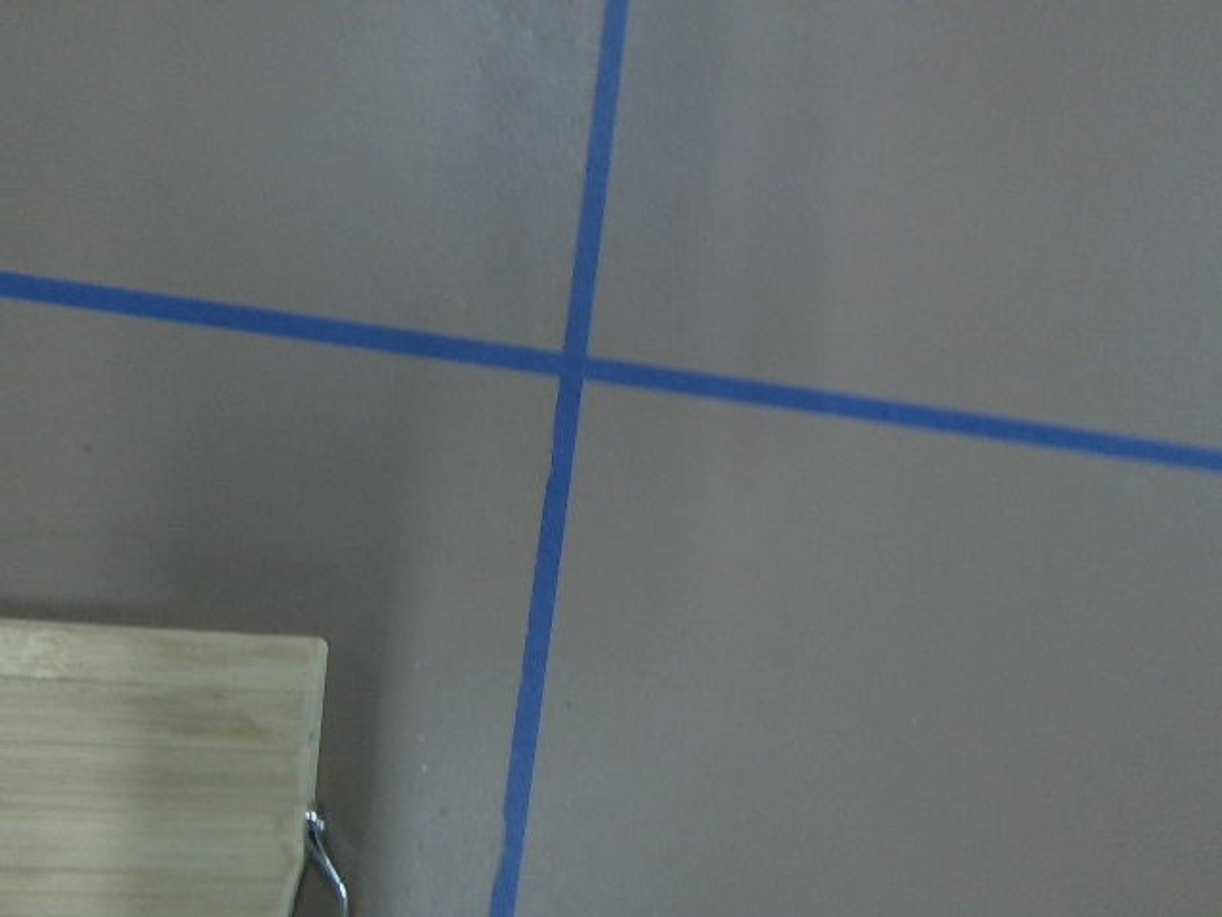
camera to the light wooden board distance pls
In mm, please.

329 millimetres

